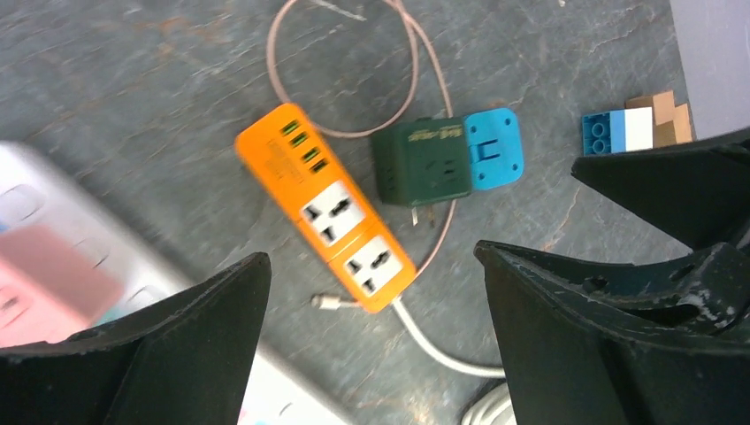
Input: Once the picture is given a quarter turn to the right, is the orange USB charger positioned higher or lower than the white power strip?
Output: Lower
Input: To push the white power strip away from the orange USB charger, should I put my hand on the right or left side of the white power strip, as seen from the camera?
Output: Right
